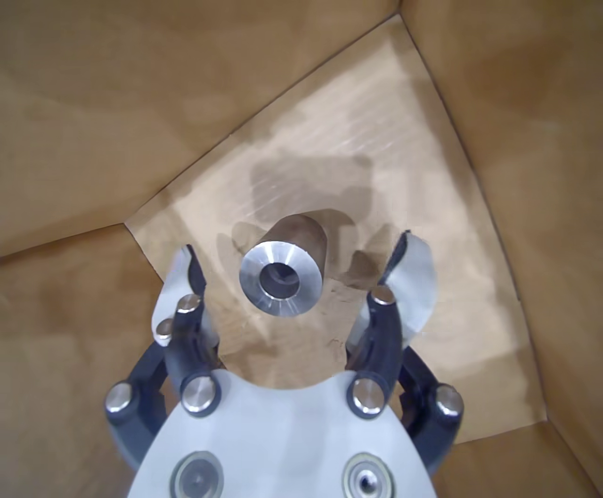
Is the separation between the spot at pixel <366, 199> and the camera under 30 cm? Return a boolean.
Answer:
true
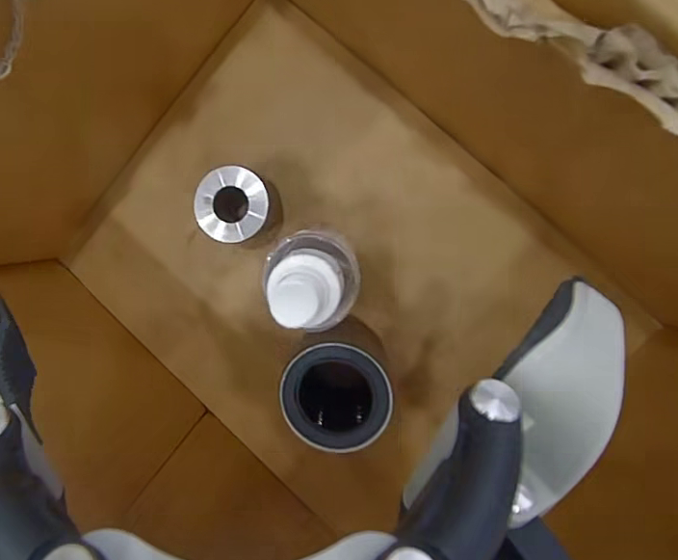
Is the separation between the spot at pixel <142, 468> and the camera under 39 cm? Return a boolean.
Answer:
true
